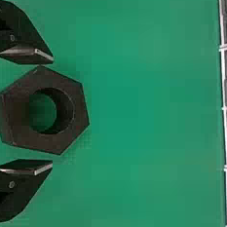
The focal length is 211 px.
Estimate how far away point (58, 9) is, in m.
0.284
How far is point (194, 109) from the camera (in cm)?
49.2
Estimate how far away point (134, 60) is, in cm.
37.1
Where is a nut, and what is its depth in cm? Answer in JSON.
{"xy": [75, 108], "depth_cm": 23.7}
